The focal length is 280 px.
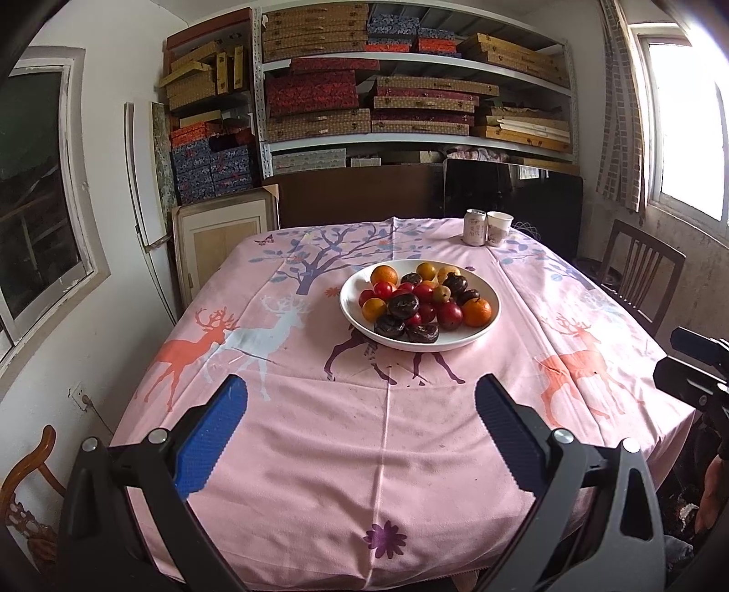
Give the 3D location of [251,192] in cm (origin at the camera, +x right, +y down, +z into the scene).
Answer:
(-57.5, -56.7, 132.5)

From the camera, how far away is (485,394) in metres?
0.101

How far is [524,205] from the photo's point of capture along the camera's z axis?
131.4 centimetres

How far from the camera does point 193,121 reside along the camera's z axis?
119.6cm

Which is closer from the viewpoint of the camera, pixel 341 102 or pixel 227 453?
pixel 227 453

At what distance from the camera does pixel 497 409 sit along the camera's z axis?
8.9 centimetres

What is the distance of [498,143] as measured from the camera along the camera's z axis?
127.3 centimetres

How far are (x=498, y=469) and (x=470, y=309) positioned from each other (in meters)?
0.235

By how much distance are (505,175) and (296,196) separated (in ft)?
3.711

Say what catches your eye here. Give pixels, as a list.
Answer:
- white bowl (356,314)

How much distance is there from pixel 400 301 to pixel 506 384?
0.183 meters

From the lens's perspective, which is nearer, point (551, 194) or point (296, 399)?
point (296, 399)

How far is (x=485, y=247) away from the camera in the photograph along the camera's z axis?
69.1cm

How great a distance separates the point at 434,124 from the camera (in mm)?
1229

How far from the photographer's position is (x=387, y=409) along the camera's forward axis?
29.6 centimetres

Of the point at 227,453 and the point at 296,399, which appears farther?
the point at 296,399

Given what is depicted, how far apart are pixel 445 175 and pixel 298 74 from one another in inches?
35.26

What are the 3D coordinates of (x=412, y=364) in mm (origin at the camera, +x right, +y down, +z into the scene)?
(68, 85, 355)
